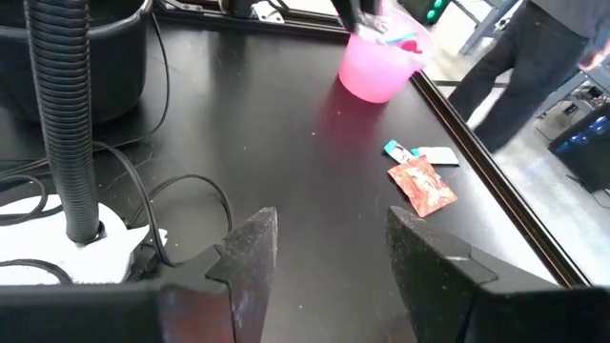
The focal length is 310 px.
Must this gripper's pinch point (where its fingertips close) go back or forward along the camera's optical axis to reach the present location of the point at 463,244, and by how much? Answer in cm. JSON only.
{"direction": "back", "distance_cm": 3.5}

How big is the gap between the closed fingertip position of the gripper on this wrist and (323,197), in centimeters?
29.1

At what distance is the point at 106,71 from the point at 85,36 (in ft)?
0.604

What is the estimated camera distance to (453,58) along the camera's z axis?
2.957 metres

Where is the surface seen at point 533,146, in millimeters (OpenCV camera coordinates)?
(1818, -185, 2431)

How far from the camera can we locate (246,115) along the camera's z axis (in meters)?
0.444

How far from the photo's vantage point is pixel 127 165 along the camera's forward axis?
262 millimetres

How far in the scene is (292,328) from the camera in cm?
29.3

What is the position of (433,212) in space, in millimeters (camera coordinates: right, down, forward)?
(186, 63, 445)

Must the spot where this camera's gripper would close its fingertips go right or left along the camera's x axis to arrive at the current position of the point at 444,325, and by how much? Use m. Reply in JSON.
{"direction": "right", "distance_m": 0.022}

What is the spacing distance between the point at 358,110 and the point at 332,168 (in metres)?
0.157

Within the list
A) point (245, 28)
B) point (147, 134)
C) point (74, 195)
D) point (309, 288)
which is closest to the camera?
point (74, 195)

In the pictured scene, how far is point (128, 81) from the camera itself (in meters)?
0.329

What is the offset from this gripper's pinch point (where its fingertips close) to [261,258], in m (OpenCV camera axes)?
(-0.022, 0.005, -0.029)

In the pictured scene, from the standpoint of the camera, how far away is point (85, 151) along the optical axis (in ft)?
0.582

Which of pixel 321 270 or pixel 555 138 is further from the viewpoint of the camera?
pixel 555 138

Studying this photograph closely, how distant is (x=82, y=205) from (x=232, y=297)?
0.669 feet

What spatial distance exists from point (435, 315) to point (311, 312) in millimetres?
256

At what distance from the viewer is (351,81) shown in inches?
21.67

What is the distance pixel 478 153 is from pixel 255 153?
0.407 meters

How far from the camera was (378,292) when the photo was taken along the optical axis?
34.4 centimetres

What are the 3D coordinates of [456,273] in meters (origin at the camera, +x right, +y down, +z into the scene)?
(0.033, 0.023, 0.066)

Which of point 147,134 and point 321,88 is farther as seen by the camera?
point 321,88

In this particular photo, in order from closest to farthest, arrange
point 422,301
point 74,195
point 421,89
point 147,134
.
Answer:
point 422,301
point 74,195
point 147,134
point 421,89

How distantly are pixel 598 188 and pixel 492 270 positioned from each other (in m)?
3.054

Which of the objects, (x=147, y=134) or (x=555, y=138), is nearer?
(x=147, y=134)

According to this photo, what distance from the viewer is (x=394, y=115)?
563 mm
